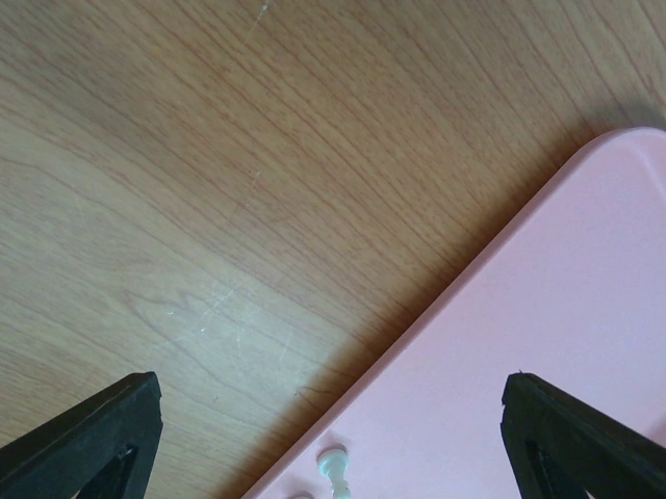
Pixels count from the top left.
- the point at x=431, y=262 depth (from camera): 0.18 m
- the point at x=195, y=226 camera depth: 0.14 m
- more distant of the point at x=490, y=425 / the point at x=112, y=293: the point at x=490, y=425
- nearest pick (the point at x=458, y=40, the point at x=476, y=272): the point at x=458, y=40
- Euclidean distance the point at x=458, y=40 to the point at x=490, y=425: 0.20 m
